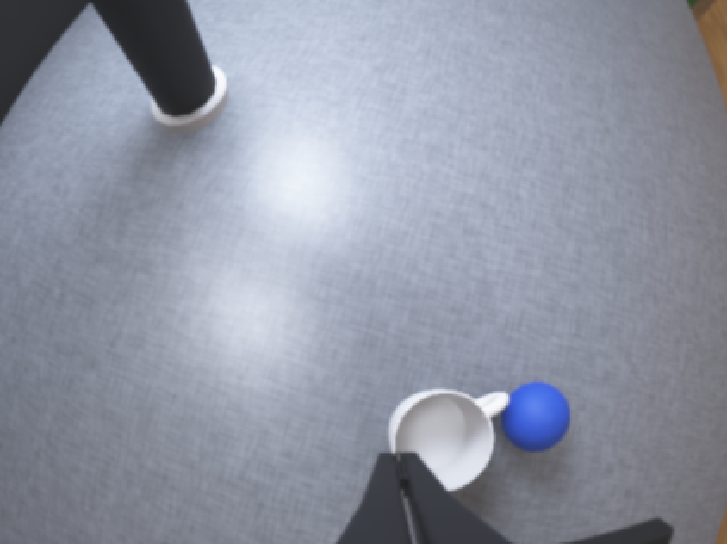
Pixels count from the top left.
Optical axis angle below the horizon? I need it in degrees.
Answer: 75
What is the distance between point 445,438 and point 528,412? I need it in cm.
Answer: 7.6
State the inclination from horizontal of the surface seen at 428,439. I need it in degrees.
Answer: 0
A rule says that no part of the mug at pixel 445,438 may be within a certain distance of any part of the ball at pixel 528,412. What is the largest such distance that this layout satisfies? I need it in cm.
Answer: 0.5
